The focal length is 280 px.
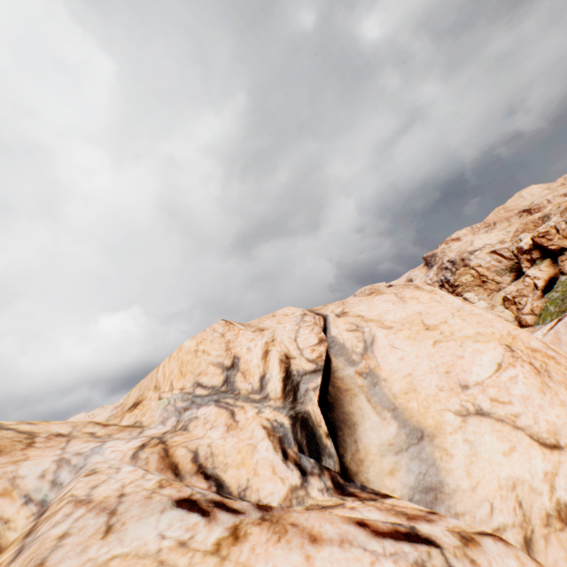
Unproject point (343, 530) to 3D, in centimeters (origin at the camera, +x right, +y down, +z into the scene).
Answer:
(73, 301, 346)

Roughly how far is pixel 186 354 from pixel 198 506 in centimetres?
499

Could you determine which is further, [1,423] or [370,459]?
[370,459]

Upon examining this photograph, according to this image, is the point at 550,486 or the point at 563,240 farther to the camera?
the point at 563,240

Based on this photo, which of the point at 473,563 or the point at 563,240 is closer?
the point at 473,563

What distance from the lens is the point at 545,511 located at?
6.22 meters

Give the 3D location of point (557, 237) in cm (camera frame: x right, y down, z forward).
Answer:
(3633, -605, 3756)

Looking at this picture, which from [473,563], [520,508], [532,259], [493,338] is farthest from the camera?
[532,259]

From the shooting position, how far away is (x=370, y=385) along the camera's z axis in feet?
29.0

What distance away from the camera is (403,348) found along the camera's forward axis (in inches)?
391

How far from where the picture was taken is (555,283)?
36719 millimetres

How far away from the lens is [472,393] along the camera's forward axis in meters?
8.25

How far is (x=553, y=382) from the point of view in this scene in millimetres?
8562

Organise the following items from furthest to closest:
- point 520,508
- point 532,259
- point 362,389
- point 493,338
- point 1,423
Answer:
point 532,259 > point 493,338 > point 362,389 > point 520,508 > point 1,423

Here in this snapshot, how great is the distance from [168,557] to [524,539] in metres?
7.39

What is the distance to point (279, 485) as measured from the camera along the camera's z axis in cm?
507

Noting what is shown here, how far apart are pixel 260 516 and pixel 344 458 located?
4.16 m

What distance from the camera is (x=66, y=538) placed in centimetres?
308

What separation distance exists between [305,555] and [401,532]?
4.31 ft

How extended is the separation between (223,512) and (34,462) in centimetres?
310

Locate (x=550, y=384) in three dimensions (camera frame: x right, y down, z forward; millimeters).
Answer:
(7987, 3033, 8477)

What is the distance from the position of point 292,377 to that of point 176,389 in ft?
10.9

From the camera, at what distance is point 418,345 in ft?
32.9
